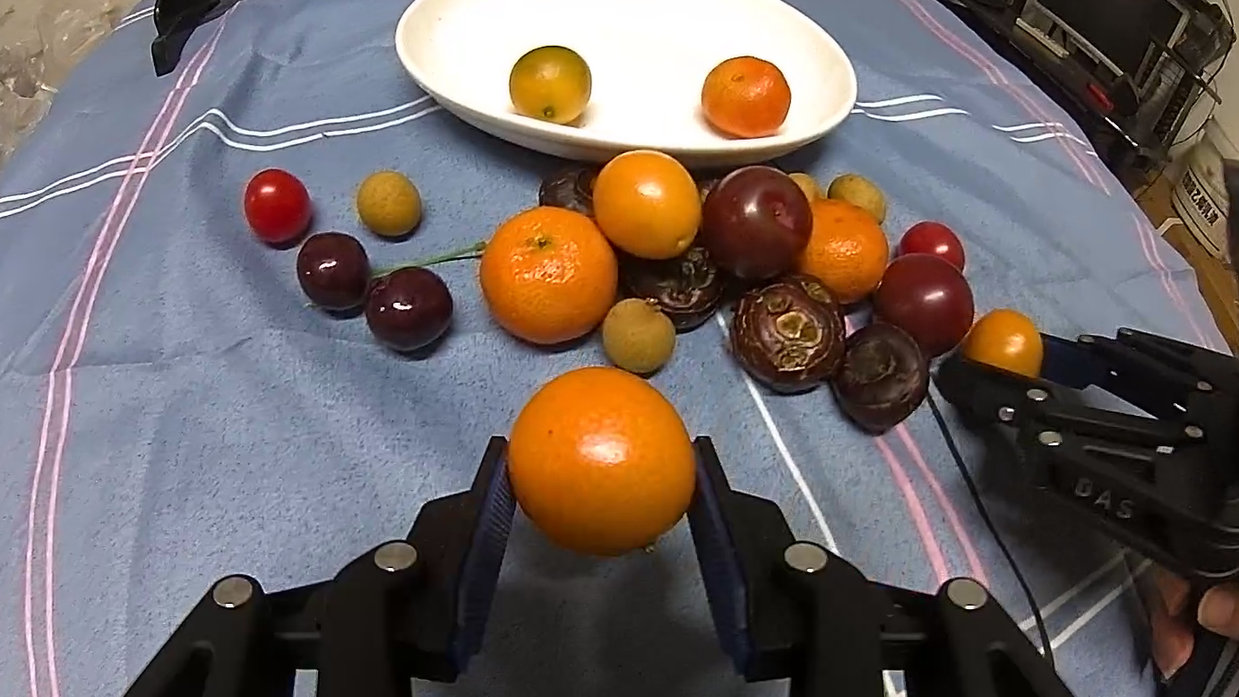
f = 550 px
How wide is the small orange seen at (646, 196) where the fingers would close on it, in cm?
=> approximately 3.4 centimetres
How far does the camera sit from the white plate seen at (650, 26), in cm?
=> approximately 32.6 centimetres
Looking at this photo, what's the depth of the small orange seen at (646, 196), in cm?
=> approximately 16.5 centimetres
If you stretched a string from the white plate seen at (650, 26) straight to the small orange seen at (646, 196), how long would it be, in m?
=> approximately 0.224 metres
